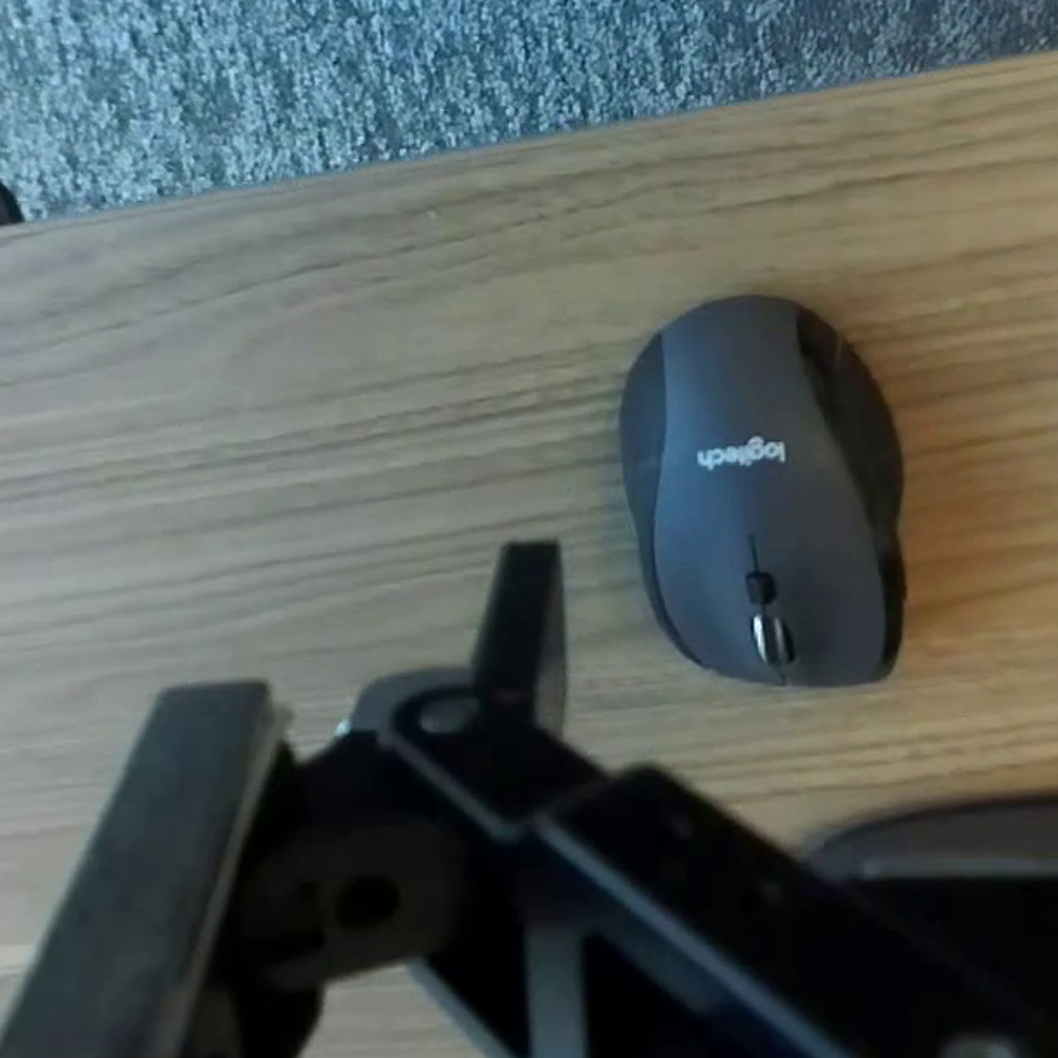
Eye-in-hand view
(1) Pushing it toward the image centre, which direction does the dark grey mouse go: left or right?
Solution: left
(2) If you were aiming the camera, would you swing it right or left to put the dark grey mouse dead centre?
Solution: right
